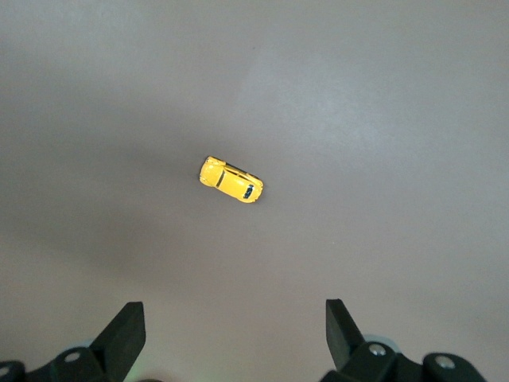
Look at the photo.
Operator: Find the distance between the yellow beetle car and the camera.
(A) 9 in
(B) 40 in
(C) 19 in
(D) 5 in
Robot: C
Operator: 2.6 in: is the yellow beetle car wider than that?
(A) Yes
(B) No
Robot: B
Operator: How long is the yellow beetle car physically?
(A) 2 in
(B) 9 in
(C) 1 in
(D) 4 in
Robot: D
